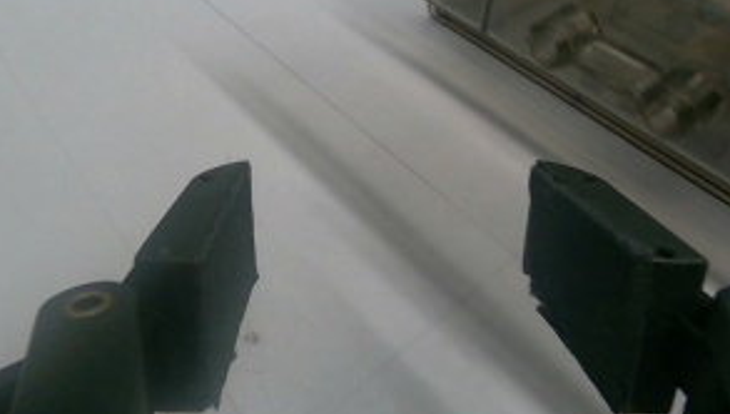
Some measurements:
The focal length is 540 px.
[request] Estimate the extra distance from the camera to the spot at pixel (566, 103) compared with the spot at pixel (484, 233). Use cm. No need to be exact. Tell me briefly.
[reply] About 4 centimetres further away.
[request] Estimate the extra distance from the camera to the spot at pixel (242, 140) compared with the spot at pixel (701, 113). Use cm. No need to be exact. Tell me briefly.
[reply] About 10 centimetres further away.
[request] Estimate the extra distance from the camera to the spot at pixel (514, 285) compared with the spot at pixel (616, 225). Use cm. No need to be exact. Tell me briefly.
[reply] About 9 centimetres further away.
